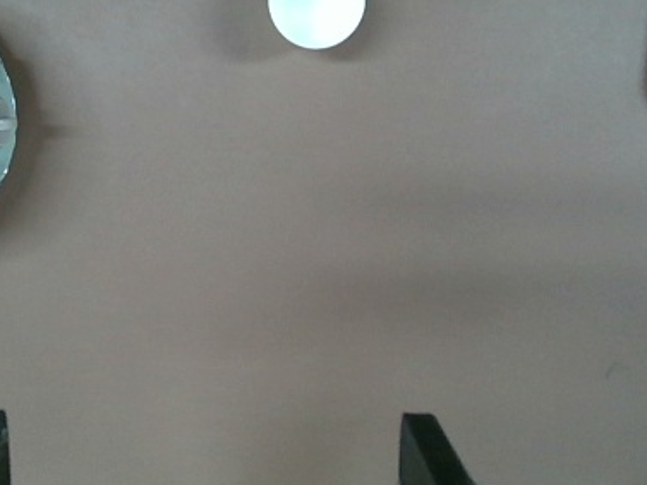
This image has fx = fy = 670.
> What's the depth of the point at (273, 77) in this frame (centimeters)?
61.2 cm.
> I'd like the distance from the camera to the point at (526, 83). Give it in centimeters.
63.6 cm.
> From the camera, how far is the point at (483, 81) (centimeters)?
63.2 cm.
> Is the point at (33, 455) nearer than 90 cm to the camera or not?
Yes.
